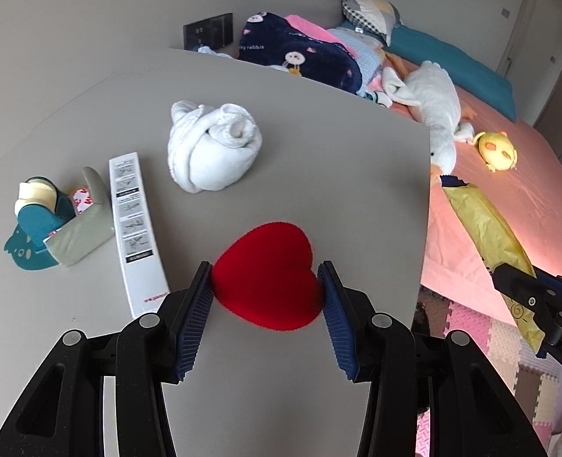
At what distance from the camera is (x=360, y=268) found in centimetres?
19.7

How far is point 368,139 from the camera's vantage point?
0.29 meters

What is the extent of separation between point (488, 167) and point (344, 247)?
102.9cm

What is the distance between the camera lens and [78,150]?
22.9 centimetres

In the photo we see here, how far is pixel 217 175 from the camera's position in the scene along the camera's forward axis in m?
0.20

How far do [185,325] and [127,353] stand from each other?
21 mm

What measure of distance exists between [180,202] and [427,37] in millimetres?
2020

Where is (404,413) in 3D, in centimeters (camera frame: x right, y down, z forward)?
(2.8, 4.2, 4.6)

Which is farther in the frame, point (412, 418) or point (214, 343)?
point (214, 343)

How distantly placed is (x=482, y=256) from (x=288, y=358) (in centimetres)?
14.5

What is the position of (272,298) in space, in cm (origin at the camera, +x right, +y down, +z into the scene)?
(-0.3, 2.6, 10.0)

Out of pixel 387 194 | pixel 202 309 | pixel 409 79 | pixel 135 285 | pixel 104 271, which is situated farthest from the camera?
pixel 409 79

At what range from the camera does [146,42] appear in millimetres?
355

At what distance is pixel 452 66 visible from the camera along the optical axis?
1293mm

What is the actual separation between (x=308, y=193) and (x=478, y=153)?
1.06m

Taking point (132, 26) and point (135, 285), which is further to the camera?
point (132, 26)

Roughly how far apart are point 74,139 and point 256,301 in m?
0.30

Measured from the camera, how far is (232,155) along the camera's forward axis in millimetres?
188

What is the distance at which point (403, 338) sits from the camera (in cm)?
7.0

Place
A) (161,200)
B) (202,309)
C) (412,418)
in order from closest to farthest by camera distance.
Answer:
(412,418) < (202,309) < (161,200)

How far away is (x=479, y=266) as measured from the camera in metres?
0.78

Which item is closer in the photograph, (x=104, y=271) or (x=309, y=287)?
(x=309, y=287)

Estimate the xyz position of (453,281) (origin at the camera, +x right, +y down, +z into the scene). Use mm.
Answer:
(669, 218, 886)
